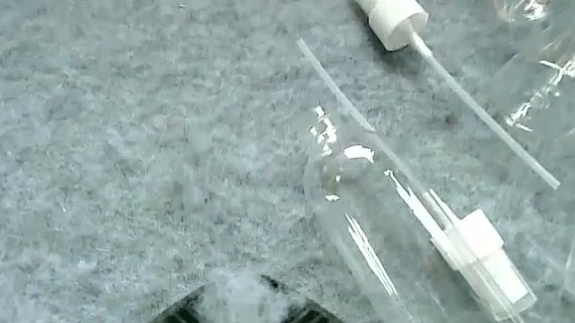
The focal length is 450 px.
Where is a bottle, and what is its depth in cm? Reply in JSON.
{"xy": [448, 318], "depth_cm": 18.6}
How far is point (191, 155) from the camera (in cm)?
20.9
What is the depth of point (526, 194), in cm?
20.2
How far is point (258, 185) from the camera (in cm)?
20.4
